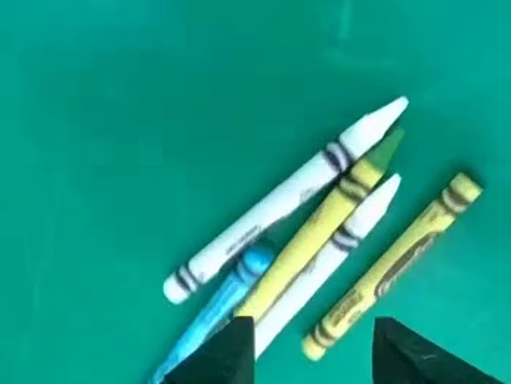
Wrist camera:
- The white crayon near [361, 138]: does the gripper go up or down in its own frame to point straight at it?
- Up.
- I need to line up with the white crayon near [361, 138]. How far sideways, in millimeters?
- Right: 13 mm.
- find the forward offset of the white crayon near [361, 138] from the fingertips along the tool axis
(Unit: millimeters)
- 45 mm.
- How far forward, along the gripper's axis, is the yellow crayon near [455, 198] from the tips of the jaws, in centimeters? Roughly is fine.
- 5 cm.
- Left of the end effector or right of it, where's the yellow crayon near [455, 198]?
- Right.
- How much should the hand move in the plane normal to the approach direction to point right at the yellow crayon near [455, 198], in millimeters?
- Right: 43 mm, then up: 22 mm.
